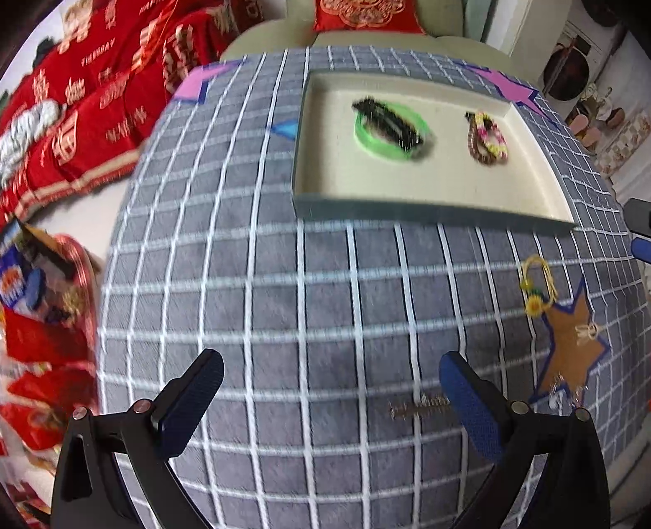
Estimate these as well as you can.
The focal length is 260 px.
What is the true 3D distance from the spot at pixel (175, 99) to the spot at pixel (185, 452), in centimeters?

about 48.3 cm

What is the true 3D distance from the spot at pixel (185, 176) to the spot at pixel (534, 186), in centimeters?

about 41.1 cm

What is the true 3D distance from the spot at pixel (283, 121) to the spot at pixel (320, 430), in centimeters?

about 31.0 cm

Say the depth of the spot at pixel (185, 452). Answer in centimeters.

about 14.7 cm

What's the distance to the spot at pixel (283, 121) from the camera position, in centimeters?

about 26.6 cm

